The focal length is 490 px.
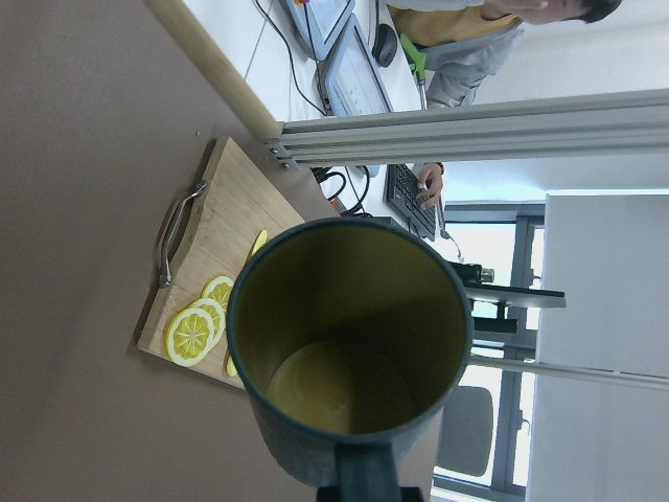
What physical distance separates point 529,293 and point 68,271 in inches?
36.70

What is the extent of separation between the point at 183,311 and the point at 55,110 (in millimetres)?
204

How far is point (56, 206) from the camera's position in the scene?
374 mm

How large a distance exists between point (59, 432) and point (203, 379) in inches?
6.59

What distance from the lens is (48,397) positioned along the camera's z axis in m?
0.375

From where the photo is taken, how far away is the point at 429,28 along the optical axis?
1.411 meters

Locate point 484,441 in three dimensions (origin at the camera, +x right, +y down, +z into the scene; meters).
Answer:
(0.728, 0.915, 2.366)

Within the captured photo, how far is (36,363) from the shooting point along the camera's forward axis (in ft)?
1.197

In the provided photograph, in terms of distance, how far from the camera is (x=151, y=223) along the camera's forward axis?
1.503ft

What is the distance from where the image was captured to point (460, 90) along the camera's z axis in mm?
1549

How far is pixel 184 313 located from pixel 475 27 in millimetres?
1260

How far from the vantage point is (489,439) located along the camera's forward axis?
235.5 cm

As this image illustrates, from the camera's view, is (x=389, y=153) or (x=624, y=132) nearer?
(x=624, y=132)

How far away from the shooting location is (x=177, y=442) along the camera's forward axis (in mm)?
503

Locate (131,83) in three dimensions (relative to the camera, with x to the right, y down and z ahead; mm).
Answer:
(-181, -151, 431)

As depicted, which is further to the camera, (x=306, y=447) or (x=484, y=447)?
(x=484, y=447)

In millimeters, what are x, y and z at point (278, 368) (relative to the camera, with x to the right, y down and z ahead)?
(-26, 52, 221)

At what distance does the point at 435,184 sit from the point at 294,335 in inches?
50.59

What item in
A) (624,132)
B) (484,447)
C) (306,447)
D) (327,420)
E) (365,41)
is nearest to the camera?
(306,447)

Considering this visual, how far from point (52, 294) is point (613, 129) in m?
0.511

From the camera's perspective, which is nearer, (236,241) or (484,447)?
(236,241)

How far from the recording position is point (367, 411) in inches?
8.21

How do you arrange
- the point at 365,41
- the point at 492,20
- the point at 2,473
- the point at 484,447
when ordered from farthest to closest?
the point at 484,447
the point at 492,20
the point at 365,41
the point at 2,473
